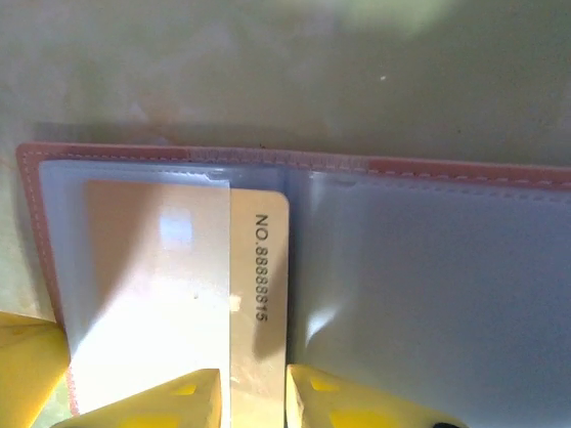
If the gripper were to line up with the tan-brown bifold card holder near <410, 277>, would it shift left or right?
right

